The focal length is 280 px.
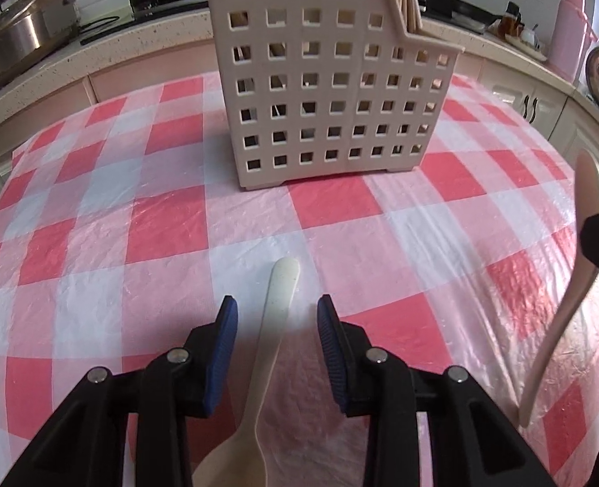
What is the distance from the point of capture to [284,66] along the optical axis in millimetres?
117

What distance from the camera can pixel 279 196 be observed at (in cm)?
18.2

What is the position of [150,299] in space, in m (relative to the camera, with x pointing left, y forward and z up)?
(0.082, 0.136, -0.032)

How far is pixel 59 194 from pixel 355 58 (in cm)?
26.7

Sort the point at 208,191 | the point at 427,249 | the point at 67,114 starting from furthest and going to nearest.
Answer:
the point at 67,114 → the point at 208,191 → the point at 427,249

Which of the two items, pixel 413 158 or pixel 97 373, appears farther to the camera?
pixel 413 158

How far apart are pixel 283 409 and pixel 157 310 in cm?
8.3

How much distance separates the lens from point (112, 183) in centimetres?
18.9

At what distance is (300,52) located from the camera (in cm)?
11.2

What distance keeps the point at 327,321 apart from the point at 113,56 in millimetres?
392

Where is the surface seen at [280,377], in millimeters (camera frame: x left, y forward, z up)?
(8, 118, -62)

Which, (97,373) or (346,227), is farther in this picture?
(346,227)

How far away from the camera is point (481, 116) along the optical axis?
294 millimetres

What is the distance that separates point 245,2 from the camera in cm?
8.4

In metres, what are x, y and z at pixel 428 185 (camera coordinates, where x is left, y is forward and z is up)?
(-0.102, 0.197, 0.044)

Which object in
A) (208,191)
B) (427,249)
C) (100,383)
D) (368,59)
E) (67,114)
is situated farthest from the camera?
(67,114)

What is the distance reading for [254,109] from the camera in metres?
0.14

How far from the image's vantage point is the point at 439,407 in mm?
67

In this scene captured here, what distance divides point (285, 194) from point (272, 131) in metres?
0.05

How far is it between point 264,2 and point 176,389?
0.15m

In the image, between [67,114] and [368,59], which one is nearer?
[368,59]

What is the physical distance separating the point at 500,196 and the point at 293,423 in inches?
9.40

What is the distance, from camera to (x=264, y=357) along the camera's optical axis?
0.403 feet
